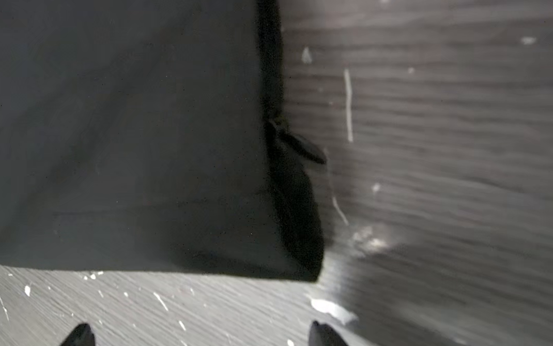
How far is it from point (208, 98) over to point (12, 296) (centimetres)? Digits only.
26.6
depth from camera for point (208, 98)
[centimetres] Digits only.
8.9
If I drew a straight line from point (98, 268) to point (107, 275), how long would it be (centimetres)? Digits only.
2.5
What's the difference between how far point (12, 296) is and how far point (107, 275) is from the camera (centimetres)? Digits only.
7.9
